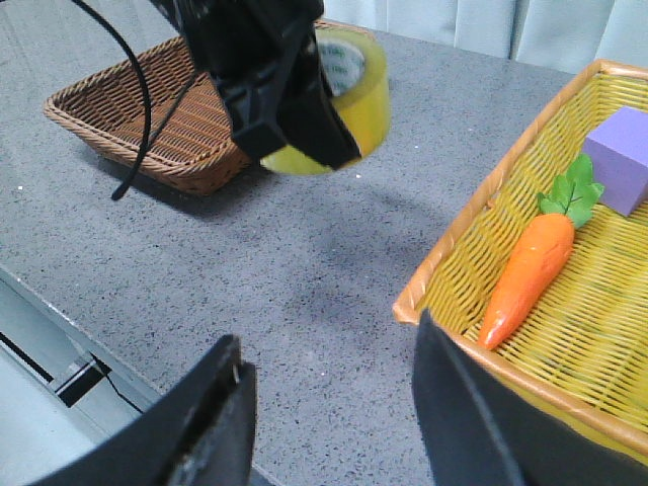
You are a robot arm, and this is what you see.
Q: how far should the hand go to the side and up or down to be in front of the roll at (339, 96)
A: 0.7cm right, 3.9cm up.
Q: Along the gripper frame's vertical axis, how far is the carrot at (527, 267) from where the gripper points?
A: 8.6cm down.
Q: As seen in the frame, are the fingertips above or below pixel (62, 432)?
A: Above.
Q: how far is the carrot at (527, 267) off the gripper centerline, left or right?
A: 14.9cm right.
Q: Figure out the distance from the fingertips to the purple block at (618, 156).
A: 39.7cm.
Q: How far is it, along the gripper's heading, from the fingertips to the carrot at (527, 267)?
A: 24.4cm.
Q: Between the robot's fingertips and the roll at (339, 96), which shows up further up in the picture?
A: The roll at (339, 96).
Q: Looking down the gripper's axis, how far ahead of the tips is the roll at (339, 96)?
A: 23.3cm.
